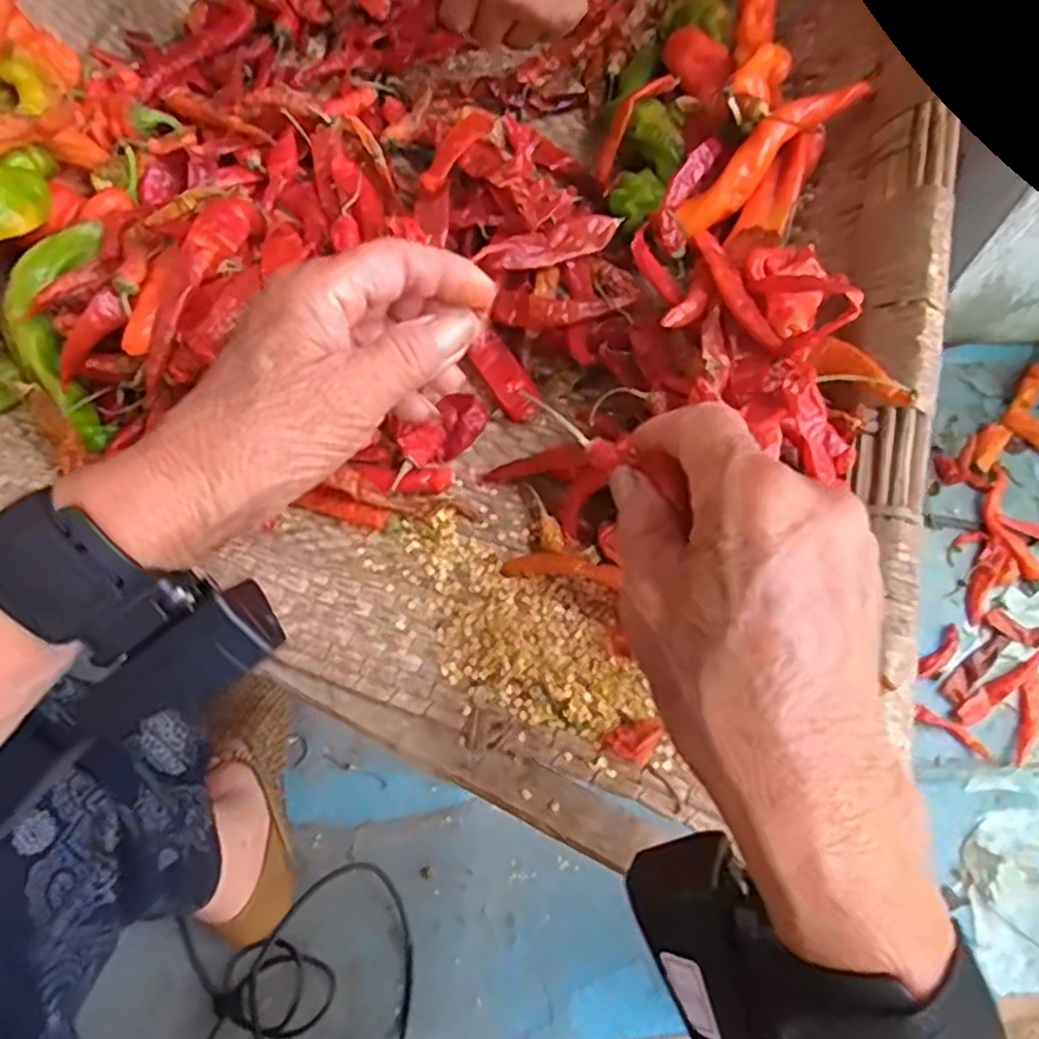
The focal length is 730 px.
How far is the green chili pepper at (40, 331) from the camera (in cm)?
36.7
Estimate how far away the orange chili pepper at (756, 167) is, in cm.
39.8
